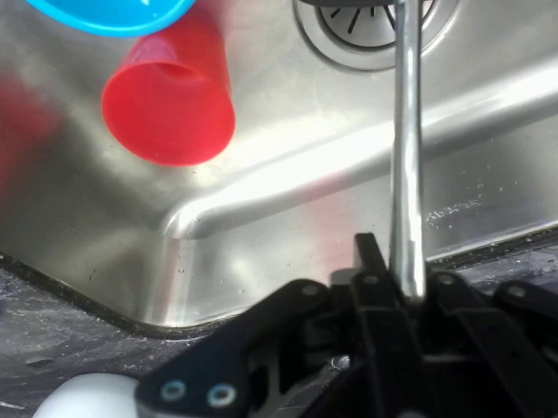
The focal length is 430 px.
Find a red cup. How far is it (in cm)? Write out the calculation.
Position in the image: (167, 106)
Opposite edges: (112, 134), (226, 69)
Size in pixels = √((226 - 112)² + (134 - 69)²) = 131 px
True size ≈ 8.0 cm
Depth = focal length × true size / size in pixels = 430 × 8.0 / 131 = 26.3 cm
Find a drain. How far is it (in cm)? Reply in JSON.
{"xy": [350, 32], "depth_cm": 31.2}
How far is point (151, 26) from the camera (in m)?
0.251
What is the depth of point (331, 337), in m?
0.123
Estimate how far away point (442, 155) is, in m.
0.352
